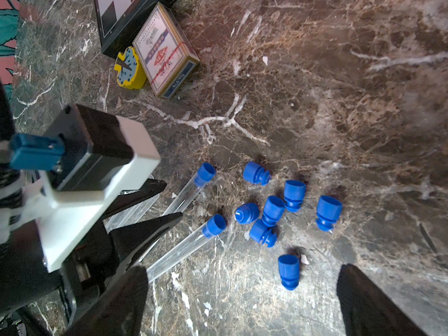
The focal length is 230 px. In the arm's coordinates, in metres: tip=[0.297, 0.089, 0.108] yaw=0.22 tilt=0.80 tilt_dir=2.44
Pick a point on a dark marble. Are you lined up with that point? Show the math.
Dark marble: at (383, 75)
Where the gripper would land, going straight down: (308, 233)
Error right in the image ≈ 0.056 m
Error up in the image ≈ 0.104 m
Image right, in the arm's axes = (cos(yaw), sin(yaw)) = (cos(0.22), sin(0.22)) = (0.976, 0.218)
Image up, in the arm's axes = (-sin(yaw), cos(yaw)) = (-0.218, 0.976)
Move = error right × image right + error up × image up = 0.056 × (0.976, 0.218) + 0.104 × (-0.218, 0.976) = (0.032, 0.114) m
Goal = tip + move = (0.297, 0.089) + (0.032, 0.114) = (0.329, 0.203) m
Distance to move = √(0.032² + 0.114²) = 0.118 m
Lined up (within 0.02 m)? 0.118 ≥ 0.02, so no
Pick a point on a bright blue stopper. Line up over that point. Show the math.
Bright blue stopper: at (215, 226)
Where the gripper would land, going straight down: (308, 233)
Error right in the image ≈ -0.080 m
Error up in the image ≈ -0.001 m
Image right, in the arm's axes = (cos(yaw), sin(yaw)) = (cos(0.22), sin(0.22)) = (0.976, 0.218)
Image up, in the arm's axes = (-sin(yaw), cos(yaw)) = (-0.218, 0.976)
Move = error right × image right + error up × image up = -0.080 × (0.976, 0.218) + (-0.001) × (-0.218, 0.976) = (-0.078, -0.018) m
Goal = tip + move = (0.297, 0.089) + (-0.078, -0.018) = (0.219, 0.071) m
Distance to move = √((-0.078)² + (-0.018)²) = 0.080 m
Lined up to begin with (within 0.02 m)? 0.080 ≥ 0.02, so no
